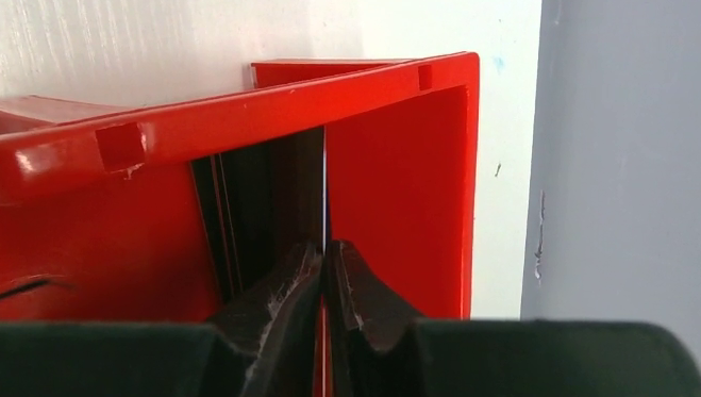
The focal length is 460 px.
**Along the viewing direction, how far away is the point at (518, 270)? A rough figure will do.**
46 centimeters

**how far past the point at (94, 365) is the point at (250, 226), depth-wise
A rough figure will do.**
15 centimeters

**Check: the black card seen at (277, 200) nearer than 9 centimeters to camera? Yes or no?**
no

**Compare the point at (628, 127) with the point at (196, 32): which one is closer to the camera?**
the point at (196, 32)

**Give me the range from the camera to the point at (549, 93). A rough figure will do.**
43 centimeters

